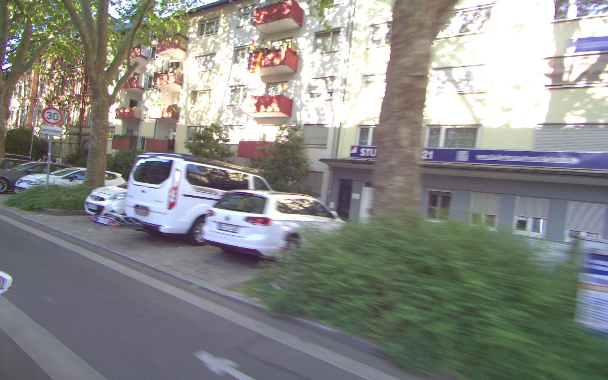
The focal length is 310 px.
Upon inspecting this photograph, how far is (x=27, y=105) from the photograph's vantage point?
1660 inches

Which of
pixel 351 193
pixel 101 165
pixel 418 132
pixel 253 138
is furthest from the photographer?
pixel 253 138

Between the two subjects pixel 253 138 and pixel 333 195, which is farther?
pixel 253 138

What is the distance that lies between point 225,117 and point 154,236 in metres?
16.9

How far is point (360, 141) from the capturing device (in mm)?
18053

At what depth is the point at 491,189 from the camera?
13954mm

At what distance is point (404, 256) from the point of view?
386cm

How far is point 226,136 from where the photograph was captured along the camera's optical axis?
70.8 feet

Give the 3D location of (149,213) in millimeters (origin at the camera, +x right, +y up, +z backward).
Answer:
(-3476, -326, -6962)

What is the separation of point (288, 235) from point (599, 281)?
12.6 ft

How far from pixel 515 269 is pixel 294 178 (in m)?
12.9

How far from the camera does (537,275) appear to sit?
11.8 feet

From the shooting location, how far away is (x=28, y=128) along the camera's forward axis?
41.9 metres

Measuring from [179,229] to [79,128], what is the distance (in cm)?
3659

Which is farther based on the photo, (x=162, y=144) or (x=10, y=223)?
(x=162, y=144)

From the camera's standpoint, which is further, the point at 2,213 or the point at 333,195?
the point at 333,195

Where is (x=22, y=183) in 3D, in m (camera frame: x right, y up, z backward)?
(-10.94, 0.56, -12.06)

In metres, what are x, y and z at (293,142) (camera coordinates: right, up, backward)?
(-0.67, 3.14, -18.07)

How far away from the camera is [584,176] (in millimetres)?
11227

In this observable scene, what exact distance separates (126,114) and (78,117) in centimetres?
1080

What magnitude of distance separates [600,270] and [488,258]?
3.45 ft

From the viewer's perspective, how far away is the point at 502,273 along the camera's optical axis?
3706mm

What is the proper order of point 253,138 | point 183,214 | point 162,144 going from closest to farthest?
point 183,214 → point 253,138 → point 162,144
